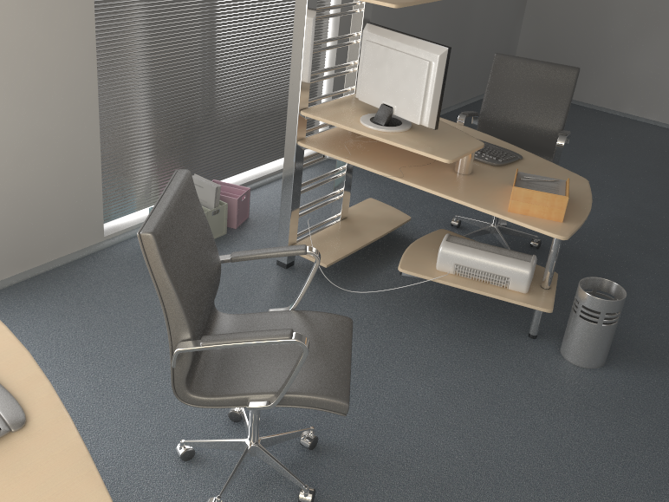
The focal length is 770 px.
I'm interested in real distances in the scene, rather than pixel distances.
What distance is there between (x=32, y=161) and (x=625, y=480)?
2.91 m

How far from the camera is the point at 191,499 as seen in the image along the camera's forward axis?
265 centimetres

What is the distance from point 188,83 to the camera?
14.2 feet

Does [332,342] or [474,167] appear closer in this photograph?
[332,342]

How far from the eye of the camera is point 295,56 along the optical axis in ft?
11.9

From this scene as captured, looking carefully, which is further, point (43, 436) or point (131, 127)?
point (131, 127)

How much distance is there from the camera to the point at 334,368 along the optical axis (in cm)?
250

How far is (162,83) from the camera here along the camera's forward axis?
4175 millimetres

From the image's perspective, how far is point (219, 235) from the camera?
438cm

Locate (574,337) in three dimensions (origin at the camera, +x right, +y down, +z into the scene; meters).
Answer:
(1.10, 0.40, 3.58)

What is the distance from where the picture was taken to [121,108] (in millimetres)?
4005

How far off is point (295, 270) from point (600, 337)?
1552 mm

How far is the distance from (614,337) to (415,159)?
1324mm

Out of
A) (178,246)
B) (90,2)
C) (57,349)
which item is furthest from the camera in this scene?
(90,2)

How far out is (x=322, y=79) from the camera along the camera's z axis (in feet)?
12.5

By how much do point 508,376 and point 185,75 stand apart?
7.81 feet

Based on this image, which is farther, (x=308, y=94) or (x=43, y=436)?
(x=308, y=94)

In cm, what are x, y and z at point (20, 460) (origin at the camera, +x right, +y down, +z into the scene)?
(-72, 48, 175)

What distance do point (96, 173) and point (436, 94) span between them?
5.87ft

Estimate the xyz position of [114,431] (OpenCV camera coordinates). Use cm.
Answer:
(-84, 69, 291)

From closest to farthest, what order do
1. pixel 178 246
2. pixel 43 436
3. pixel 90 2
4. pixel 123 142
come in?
pixel 43 436 → pixel 178 246 → pixel 90 2 → pixel 123 142

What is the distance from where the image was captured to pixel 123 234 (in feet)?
13.9

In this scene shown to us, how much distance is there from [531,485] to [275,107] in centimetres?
303
